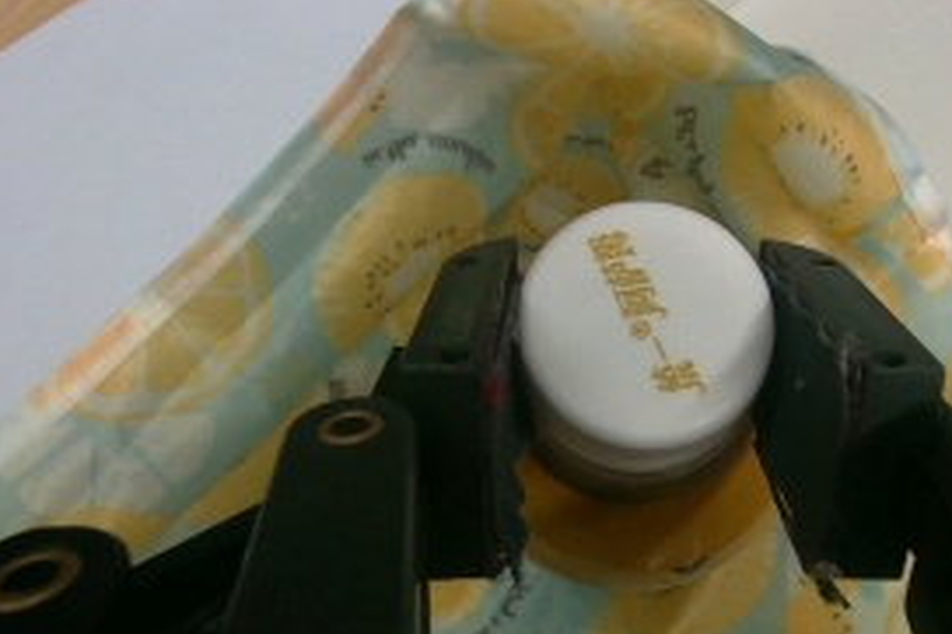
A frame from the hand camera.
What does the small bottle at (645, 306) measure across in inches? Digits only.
1.1
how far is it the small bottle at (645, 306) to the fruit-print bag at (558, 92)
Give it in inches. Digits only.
3.2
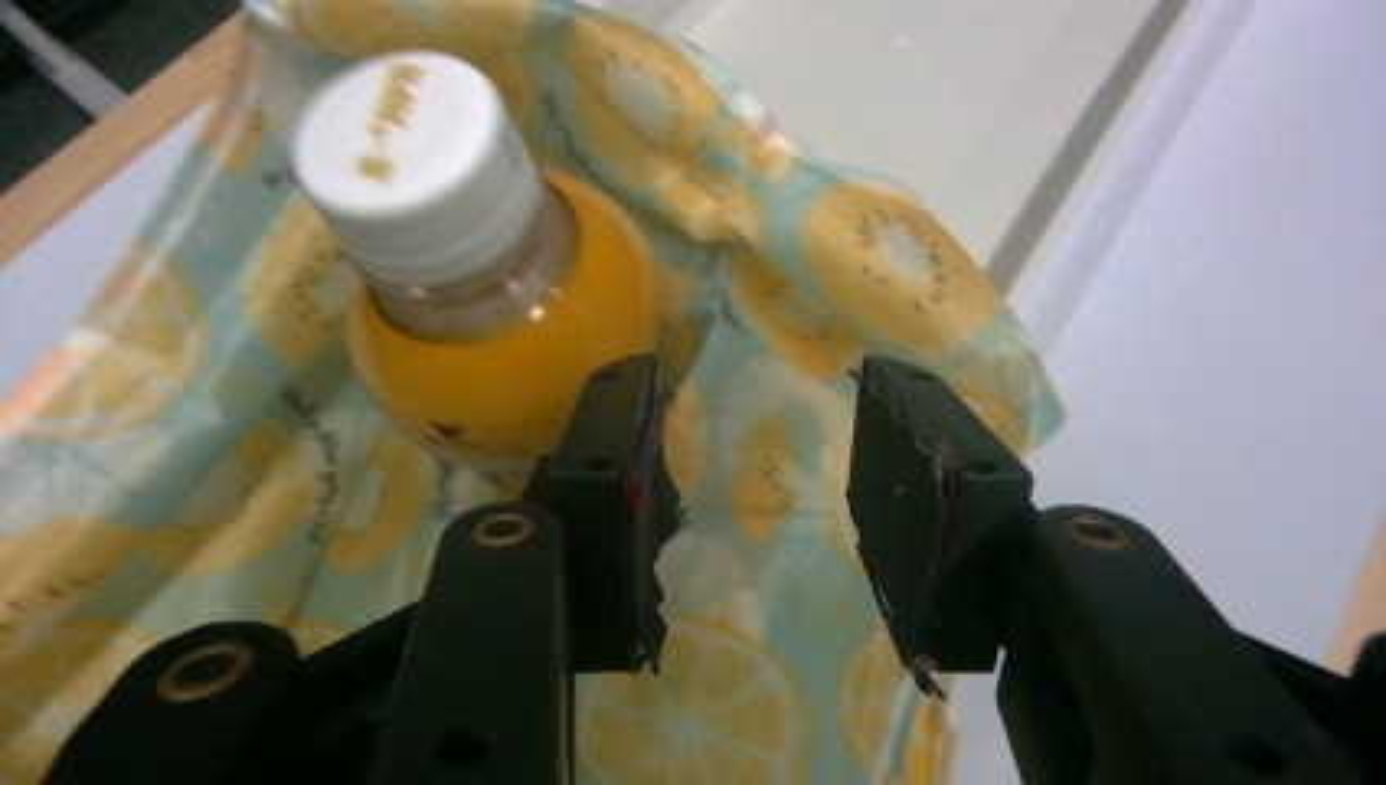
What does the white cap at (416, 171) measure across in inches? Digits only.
1.1
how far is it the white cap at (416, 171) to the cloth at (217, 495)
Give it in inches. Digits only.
4.8
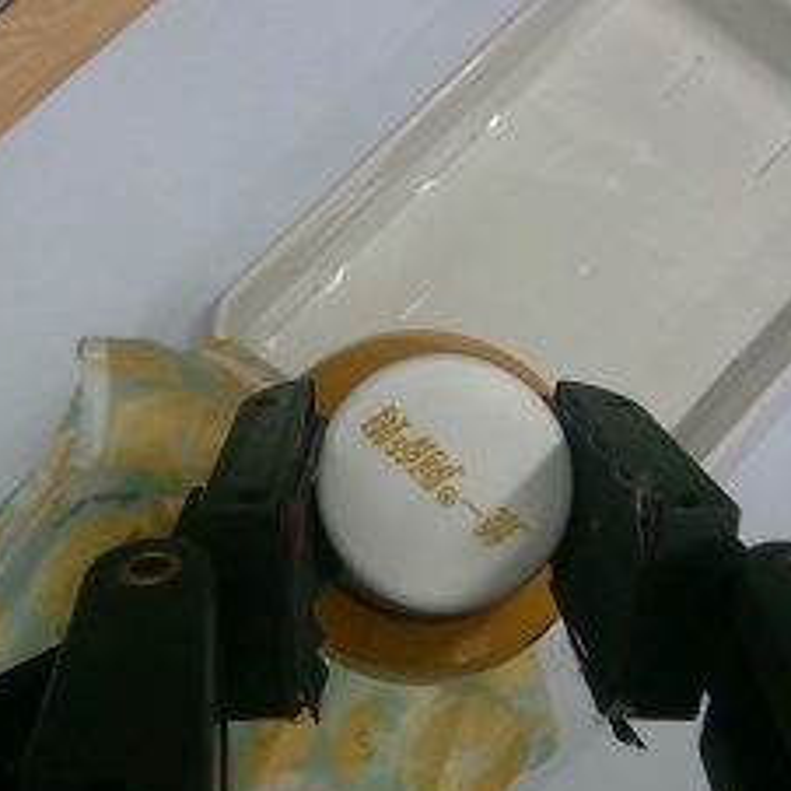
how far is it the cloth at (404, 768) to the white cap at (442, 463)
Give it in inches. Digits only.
9.0
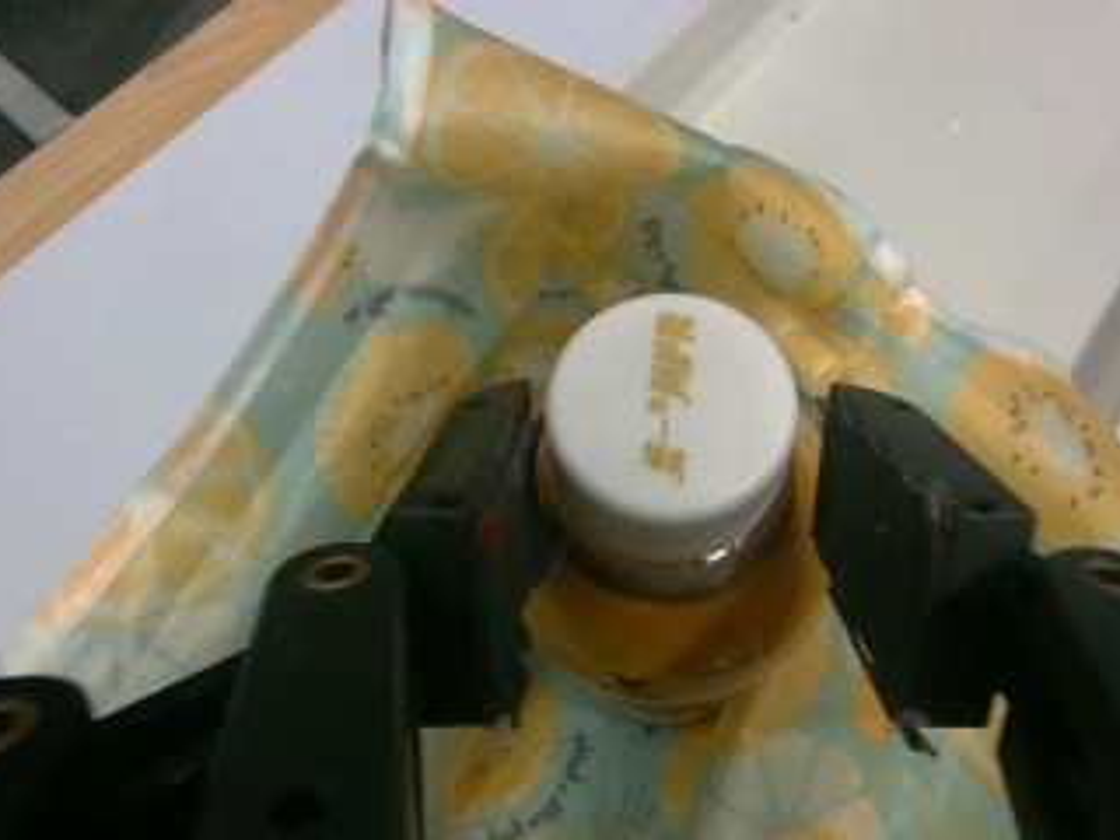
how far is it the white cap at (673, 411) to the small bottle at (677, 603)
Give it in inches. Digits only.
1.3
